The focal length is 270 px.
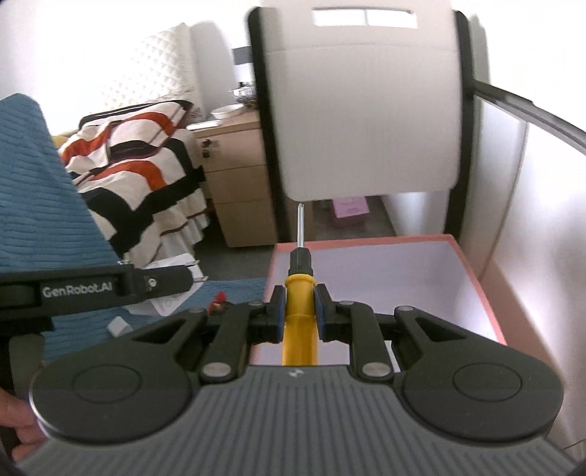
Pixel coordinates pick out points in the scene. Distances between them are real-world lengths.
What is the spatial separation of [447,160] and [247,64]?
3.588 ft

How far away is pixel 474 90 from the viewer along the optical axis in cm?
31.4

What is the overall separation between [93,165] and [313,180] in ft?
3.149

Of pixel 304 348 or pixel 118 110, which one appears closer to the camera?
pixel 304 348

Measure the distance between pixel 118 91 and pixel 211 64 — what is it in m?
0.501

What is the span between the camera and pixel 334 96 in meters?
0.343

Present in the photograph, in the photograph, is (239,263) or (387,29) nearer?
(387,29)

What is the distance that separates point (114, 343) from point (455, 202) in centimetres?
50.0

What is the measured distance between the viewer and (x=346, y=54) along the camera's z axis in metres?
0.312

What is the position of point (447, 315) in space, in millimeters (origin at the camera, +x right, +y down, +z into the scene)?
(256, 151, 399)

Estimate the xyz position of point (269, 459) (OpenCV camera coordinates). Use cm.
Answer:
(-0.5, 3.8, 3.2)

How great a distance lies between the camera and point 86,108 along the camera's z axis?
3.436ft

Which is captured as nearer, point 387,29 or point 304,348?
point 304,348

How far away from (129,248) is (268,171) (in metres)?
0.463

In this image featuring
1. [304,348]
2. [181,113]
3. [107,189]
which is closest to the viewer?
[304,348]

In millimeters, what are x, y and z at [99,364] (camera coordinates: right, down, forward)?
(-51, 34, 48)

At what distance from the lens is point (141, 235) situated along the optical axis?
65.5 centimetres

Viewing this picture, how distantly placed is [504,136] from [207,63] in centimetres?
127.0

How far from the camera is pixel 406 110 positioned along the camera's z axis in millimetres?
348

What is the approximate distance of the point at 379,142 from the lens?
0.376m

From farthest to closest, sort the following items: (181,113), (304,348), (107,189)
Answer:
(181,113), (107,189), (304,348)

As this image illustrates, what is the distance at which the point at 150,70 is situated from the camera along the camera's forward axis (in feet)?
3.193

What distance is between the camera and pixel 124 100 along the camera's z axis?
1040mm
